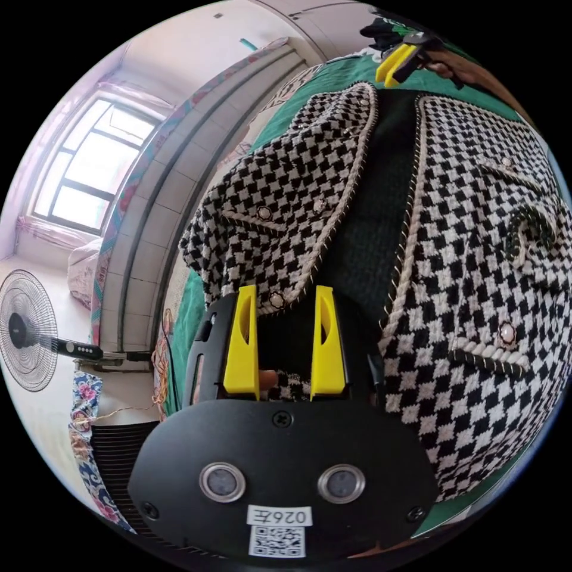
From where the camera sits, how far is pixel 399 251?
0.143 meters

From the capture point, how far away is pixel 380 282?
0.150 meters

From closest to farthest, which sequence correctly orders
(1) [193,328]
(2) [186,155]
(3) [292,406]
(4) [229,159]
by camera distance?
(3) [292,406]
(1) [193,328]
(4) [229,159]
(2) [186,155]

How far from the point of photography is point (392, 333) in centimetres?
13.5

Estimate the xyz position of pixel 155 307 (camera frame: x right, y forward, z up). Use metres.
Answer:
(-0.968, 1.000, -0.129)

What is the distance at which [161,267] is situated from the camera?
956 millimetres

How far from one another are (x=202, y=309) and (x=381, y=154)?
43.8 centimetres

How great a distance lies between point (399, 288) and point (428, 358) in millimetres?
72

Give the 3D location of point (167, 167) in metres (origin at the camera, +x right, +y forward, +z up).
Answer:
(-0.769, 0.723, 0.781)

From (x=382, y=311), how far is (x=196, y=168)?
132.9cm

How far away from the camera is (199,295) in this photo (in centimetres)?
36.2

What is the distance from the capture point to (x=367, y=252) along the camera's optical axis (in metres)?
0.162

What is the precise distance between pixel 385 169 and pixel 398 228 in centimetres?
8.9

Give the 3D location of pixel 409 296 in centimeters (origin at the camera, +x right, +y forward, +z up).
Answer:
(11.4, 13.3, -0.6)

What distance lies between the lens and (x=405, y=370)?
123 millimetres

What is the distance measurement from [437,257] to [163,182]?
1.301 m

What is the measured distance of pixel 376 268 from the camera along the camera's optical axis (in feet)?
0.505

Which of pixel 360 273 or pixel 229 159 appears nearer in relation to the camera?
pixel 360 273

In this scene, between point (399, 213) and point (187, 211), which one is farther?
point (187, 211)

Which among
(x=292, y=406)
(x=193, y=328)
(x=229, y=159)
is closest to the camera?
(x=292, y=406)

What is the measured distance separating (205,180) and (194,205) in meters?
0.194

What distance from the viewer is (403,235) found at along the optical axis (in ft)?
0.470

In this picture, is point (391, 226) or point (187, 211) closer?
point (391, 226)
